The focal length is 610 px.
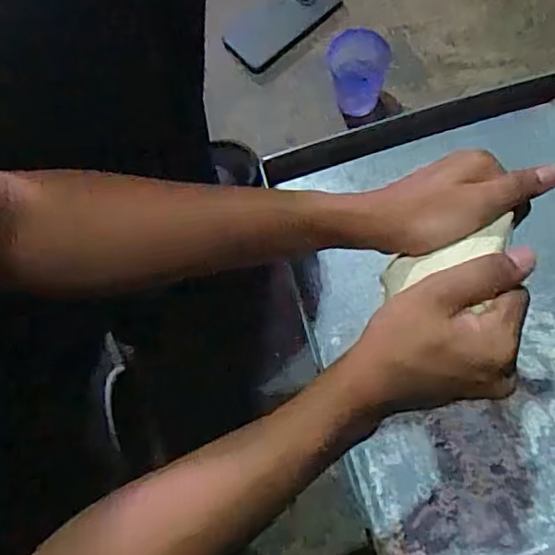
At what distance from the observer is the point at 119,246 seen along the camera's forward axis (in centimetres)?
40.0

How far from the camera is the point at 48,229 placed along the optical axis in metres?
0.379

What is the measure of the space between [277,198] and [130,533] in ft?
0.703

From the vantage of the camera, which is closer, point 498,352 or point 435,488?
point 498,352

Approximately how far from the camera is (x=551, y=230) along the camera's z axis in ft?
2.379

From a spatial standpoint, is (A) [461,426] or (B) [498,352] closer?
(B) [498,352]

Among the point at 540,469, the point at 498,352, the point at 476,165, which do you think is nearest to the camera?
the point at 498,352

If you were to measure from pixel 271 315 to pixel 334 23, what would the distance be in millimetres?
426

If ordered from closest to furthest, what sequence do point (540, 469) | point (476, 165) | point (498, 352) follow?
point (498, 352) < point (476, 165) < point (540, 469)

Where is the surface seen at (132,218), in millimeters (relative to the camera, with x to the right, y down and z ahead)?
(-92, -40, 397)

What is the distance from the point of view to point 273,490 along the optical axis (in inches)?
14.78

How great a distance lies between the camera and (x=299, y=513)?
0.707 meters

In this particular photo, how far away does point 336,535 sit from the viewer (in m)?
0.698

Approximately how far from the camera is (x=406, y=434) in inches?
28.21

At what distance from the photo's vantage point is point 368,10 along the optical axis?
2.715ft

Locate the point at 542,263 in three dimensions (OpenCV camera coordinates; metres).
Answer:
(0.322, -0.020, 0.721)

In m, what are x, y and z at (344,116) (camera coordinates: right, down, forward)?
(0.091, -0.217, 0.788)

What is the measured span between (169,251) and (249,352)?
1.232 feet

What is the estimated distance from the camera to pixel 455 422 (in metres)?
0.711

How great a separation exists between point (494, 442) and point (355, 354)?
39.9cm

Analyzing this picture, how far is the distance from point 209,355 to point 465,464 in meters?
0.320

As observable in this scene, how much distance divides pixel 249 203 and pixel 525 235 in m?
0.457
